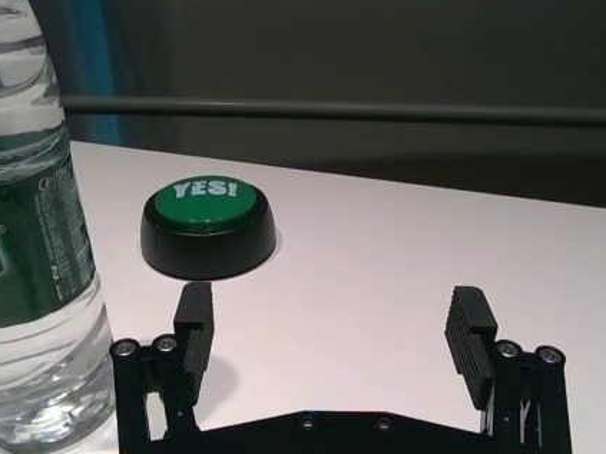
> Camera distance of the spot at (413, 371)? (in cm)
27.7
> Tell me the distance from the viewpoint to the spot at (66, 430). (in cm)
23.2
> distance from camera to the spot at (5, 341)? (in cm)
19.8
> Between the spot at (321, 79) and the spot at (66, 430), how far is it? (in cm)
78.4
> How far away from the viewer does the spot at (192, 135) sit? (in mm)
1025
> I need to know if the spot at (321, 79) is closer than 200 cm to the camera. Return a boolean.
true
